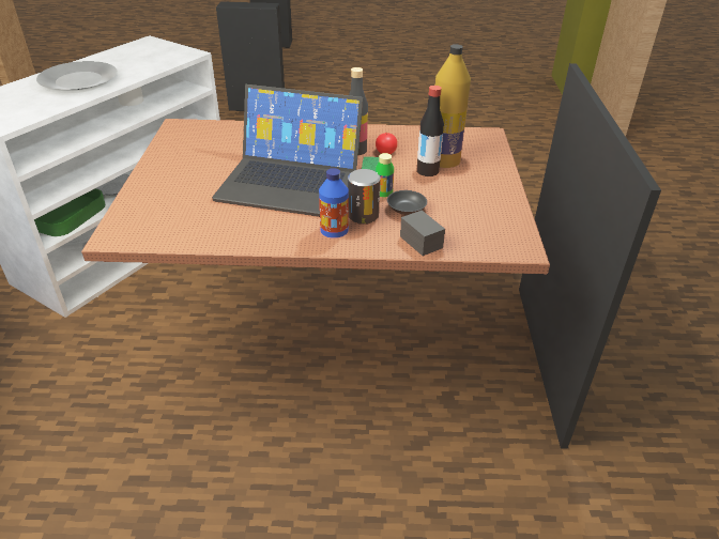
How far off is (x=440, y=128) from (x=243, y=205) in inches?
20.69

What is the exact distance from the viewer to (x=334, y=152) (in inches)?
63.92

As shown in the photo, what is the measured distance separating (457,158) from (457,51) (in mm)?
283

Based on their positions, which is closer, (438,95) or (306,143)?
(438,95)

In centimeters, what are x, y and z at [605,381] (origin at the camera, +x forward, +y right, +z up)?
(193.9, 76.8, -34.9)

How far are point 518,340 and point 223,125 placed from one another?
45.99 inches

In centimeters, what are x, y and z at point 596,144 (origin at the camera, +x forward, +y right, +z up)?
(152.7, 58.4, 30.7)

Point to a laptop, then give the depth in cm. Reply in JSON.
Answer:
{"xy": [292, 148], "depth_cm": 164.4}

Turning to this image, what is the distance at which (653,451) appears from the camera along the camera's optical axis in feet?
5.697

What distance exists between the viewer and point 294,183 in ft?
5.187

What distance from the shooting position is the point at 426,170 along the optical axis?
163.1 centimetres

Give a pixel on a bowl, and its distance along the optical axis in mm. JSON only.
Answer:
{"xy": [407, 201], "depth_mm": 1535}

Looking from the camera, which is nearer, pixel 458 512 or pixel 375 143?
pixel 458 512

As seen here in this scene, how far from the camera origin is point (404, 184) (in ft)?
5.275

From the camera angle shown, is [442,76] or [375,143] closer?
[442,76]

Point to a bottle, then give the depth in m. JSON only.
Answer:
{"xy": [453, 105], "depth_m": 1.568}

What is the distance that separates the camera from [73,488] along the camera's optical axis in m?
1.634

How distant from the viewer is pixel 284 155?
1654 mm

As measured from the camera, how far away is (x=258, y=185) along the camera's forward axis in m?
1.570

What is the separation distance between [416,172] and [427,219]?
12.09 inches
